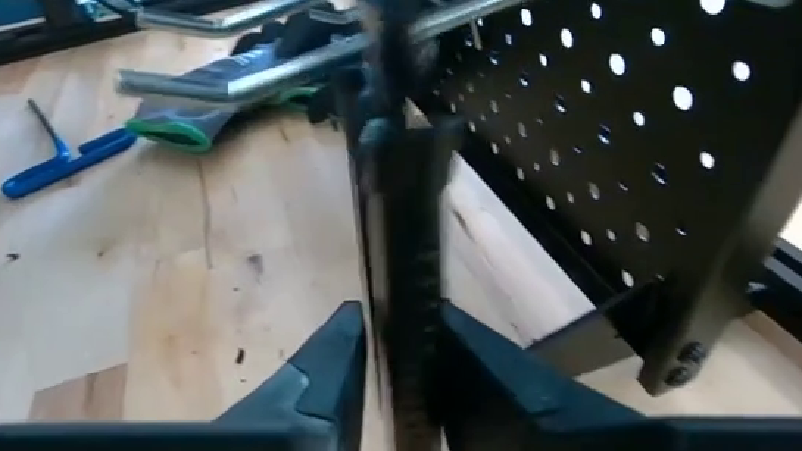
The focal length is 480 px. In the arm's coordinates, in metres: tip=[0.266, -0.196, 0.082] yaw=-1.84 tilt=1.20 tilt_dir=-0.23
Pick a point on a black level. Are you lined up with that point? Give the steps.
Black level: pixel (393, 268)
Where the gripper would land if lowered straight down: (400, 320)
Error right in the image ~ -0.001 m
Error up in the image ~ -0.016 m, ignoring height (the point only appears above the landing spot because of the viewpoint)
Image right, in the arm's axes = (cos(yaw), sin(yaw)) = (cos(-1.84), sin(-1.84)) = (-0.266, -0.964)
Image up, in the arm's axes = (-sin(yaw), cos(yaw)) = (0.964, -0.266)
Move = error right * image right + error up * image up = -0.001 * (-0.266, -0.964) + (-0.016) * (0.964, -0.266) = (-0.015, 0.005) m
Target = tip + move = (0.266, -0.196) + (-0.015, 0.005) = (0.251, -0.191) m
Distance to move = sqrt((-0.015)**2 + 0.005**2) = 0.016 m
Lined up (within 0.02 m)? 0.016 < 0.02, so yes
